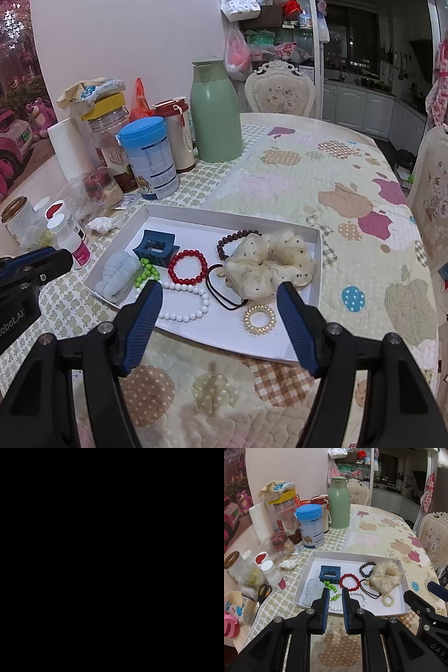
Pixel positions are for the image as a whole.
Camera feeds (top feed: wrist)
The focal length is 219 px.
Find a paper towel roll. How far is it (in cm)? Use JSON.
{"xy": [69, 148], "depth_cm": 41.6}
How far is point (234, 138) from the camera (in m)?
0.550
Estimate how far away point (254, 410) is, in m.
0.180
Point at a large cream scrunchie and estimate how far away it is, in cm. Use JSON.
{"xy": [270, 262], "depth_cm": 29.4}
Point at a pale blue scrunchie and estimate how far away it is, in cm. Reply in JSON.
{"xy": [118, 274], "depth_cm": 30.4}
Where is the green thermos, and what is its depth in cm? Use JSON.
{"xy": [214, 115], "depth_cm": 49.4}
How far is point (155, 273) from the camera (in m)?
0.330
